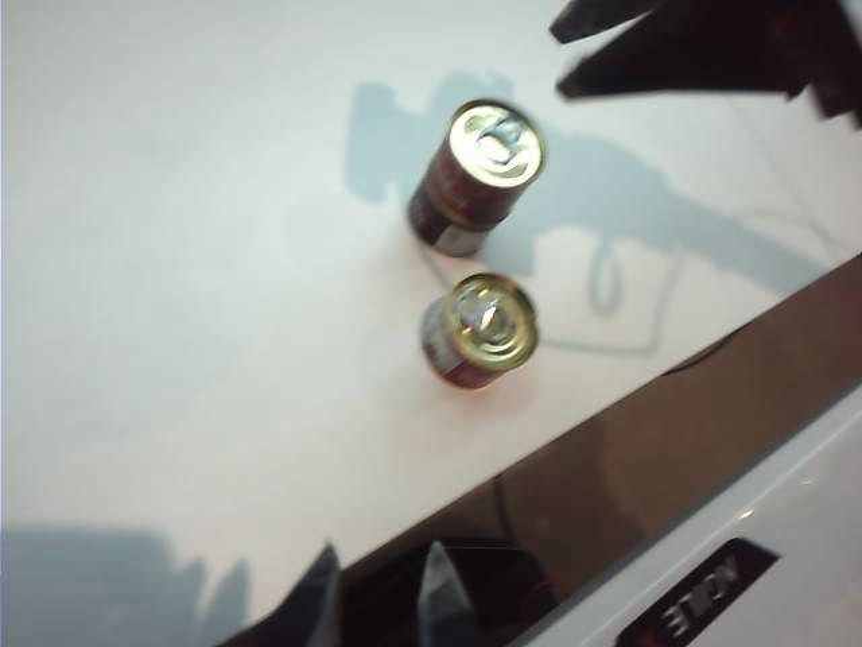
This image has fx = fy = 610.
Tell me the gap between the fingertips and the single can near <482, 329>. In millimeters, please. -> 219 mm.
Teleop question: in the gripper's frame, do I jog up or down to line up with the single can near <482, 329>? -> Down.
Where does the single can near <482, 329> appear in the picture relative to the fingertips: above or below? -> Above.
